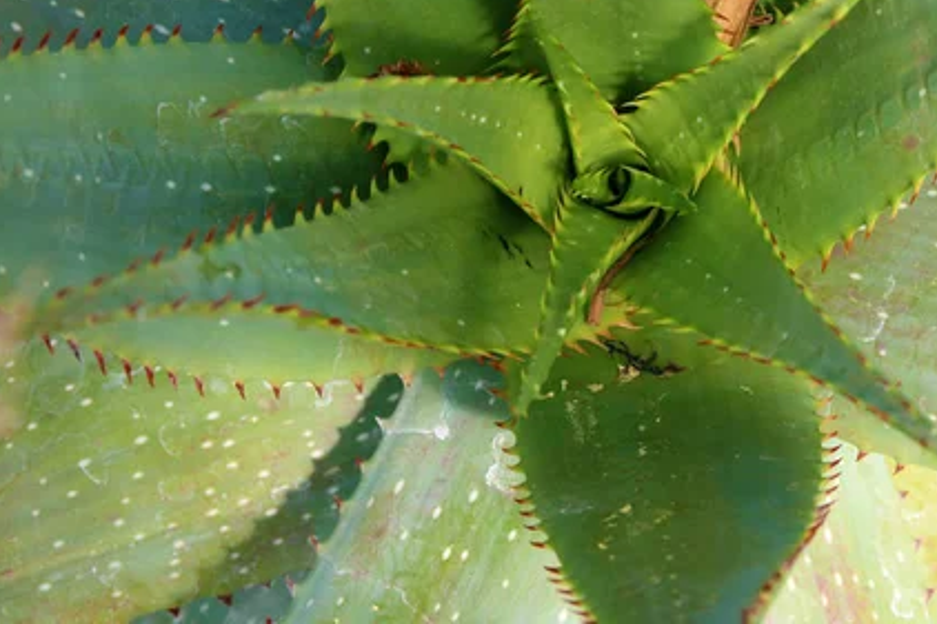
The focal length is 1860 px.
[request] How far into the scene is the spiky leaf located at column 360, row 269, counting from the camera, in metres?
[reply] 0.592 m
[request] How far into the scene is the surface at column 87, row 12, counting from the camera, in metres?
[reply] 0.739 m
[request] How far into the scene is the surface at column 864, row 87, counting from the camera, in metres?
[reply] 0.612 m
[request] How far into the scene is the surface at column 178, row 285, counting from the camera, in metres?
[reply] 0.532 m
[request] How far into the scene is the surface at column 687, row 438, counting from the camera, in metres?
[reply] 0.632 m
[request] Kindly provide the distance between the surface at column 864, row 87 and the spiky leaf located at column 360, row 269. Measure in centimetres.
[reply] 17.5 cm
